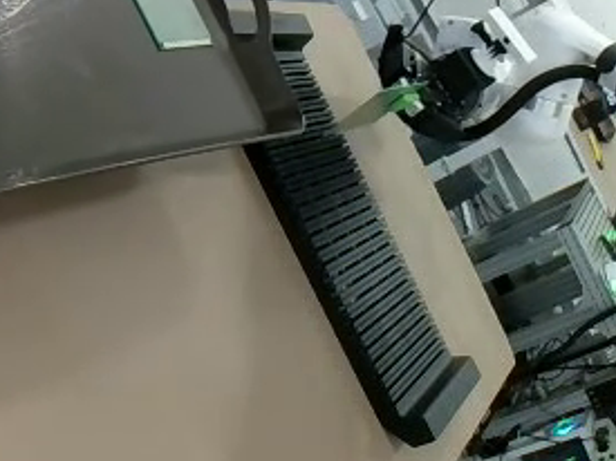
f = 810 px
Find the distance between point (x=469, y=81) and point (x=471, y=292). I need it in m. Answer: approx. 0.331 metres
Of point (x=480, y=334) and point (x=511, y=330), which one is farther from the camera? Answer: point (x=511, y=330)
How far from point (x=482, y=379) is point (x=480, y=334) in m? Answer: approx. 0.072 metres
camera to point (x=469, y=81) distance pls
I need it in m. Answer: approx. 0.928 metres
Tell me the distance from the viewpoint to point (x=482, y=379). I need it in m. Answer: approx. 1.045 metres
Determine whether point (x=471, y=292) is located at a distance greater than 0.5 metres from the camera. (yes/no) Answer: yes
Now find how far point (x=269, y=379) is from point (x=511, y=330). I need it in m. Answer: approx. 2.162 metres
